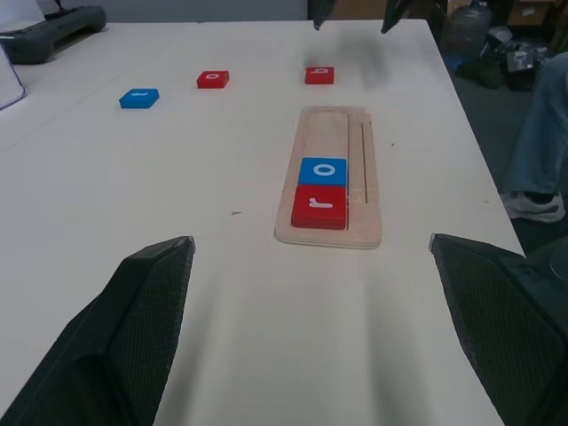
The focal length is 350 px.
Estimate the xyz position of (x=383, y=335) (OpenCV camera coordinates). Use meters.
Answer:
(0.050, 0.061, 0.175)

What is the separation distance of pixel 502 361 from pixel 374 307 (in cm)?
11.8

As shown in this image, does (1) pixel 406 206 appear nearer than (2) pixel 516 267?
No

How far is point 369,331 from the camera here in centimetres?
17.7

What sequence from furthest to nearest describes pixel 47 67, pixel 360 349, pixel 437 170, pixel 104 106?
pixel 47 67 > pixel 104 106 > pixel 437 170 > pixel 360 349

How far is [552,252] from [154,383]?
431mm

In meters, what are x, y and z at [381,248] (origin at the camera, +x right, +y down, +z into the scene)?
(0.060, 0.022, 0.220)

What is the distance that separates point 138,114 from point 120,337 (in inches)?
14.97

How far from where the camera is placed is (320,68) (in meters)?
0.443

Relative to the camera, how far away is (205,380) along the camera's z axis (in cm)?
16.2

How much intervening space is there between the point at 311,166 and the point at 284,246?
75mm

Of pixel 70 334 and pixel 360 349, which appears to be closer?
pixel 70 334

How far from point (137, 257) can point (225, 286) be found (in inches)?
5.05

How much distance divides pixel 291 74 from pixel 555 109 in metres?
0.935

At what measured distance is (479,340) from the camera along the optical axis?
79mm

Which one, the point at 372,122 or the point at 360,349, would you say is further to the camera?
the point at 372,122

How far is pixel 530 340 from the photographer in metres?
0.064

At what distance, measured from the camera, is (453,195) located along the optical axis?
0.255m

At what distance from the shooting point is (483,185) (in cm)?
26.3

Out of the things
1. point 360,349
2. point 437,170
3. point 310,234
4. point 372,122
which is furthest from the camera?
point 372,122

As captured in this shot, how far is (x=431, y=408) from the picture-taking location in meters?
0.148

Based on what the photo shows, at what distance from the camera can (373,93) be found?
397 millimetres

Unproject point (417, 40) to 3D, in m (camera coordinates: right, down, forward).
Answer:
(0.206, -0.269, 0.540)
